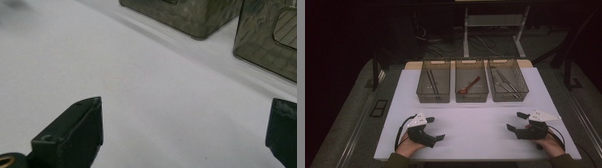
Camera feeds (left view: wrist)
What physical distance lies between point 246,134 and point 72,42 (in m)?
0.208

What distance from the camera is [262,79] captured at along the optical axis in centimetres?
18.4

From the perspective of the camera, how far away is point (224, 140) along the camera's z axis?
5.78 inches

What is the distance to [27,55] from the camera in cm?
24.9

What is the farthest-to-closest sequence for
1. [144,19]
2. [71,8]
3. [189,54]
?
[71,8] → [144,19] → [189,54]

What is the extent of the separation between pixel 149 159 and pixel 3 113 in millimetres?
132

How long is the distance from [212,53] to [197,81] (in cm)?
4.4

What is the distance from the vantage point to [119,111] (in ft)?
0.580

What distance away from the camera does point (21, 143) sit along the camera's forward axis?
0.166 metres

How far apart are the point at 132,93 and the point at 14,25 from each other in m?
0.214

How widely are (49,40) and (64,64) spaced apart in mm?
57

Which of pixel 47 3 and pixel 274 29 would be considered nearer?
pixel 274 29

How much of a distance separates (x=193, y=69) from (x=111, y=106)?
0.081 meters

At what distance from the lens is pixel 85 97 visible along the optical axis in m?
0.195

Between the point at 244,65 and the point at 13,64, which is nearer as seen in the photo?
the point at 244,65

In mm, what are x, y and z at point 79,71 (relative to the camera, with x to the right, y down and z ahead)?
(-66, -12, 219)

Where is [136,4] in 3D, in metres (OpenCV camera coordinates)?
(-0.015, -0.102, 0.291)

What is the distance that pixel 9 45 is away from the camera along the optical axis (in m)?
0.268

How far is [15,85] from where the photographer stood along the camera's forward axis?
21.4 centimetres

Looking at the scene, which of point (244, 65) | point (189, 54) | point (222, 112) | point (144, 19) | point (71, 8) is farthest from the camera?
point (71, 8)

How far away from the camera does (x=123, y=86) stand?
0.198 m

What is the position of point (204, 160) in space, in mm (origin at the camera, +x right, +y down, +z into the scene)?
(36, 49, 139)

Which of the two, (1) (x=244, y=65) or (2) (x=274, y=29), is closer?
(2) (x=274, y=29)
